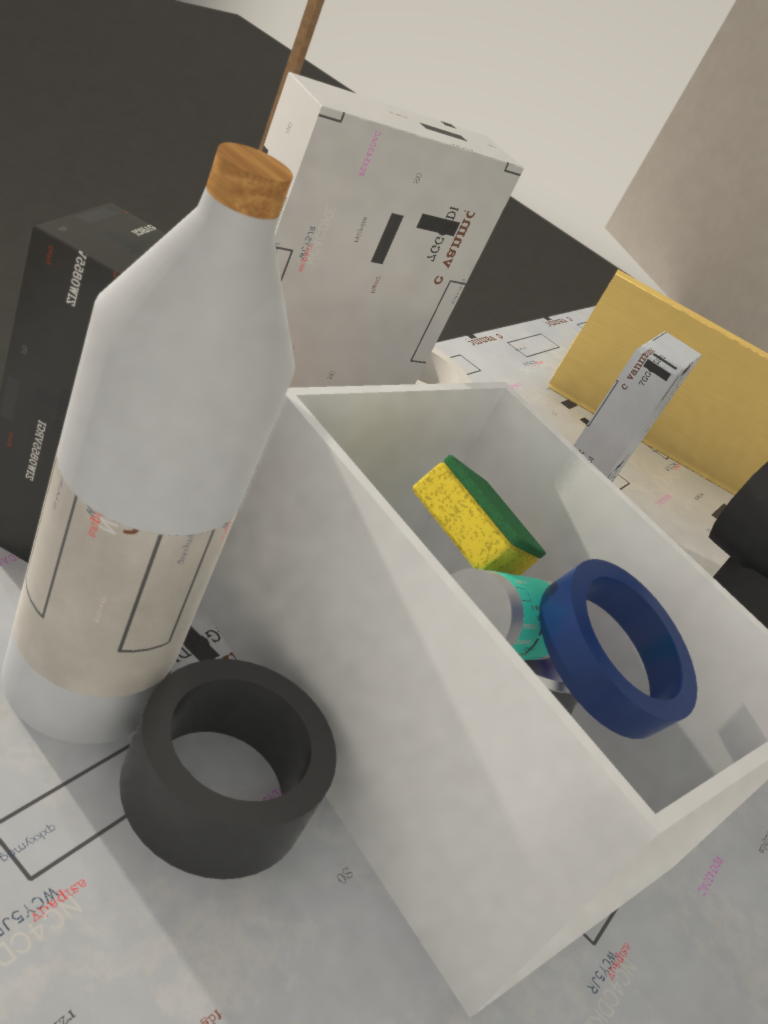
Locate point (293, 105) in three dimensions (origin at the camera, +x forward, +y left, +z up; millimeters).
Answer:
(614, 61, 275)

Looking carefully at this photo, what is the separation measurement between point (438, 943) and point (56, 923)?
189 mm

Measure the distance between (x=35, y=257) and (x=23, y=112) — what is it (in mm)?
3343

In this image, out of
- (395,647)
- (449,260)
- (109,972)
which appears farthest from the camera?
(449,260)

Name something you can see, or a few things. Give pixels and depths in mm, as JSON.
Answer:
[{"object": "sponge", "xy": [477, 519], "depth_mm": 508}, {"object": "box", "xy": [376, 230], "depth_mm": 670}]

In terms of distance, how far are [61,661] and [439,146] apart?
435 millimetres

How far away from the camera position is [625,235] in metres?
5.478

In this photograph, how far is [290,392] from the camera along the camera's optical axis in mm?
513

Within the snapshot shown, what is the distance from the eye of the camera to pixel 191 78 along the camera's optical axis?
14.791 feet

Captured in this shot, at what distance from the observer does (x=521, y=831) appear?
418 millimetres

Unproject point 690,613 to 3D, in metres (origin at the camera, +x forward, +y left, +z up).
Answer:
(0.555, -0.187, -0.062)

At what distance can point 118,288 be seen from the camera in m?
0.367

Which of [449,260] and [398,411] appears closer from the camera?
[398,411]

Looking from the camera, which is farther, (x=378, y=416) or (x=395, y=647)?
(x=378, y=416)

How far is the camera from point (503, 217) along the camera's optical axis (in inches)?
192.77

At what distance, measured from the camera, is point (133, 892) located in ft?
1.433

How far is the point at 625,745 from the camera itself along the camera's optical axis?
1.970 ft

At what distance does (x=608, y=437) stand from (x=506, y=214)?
14.690 ft
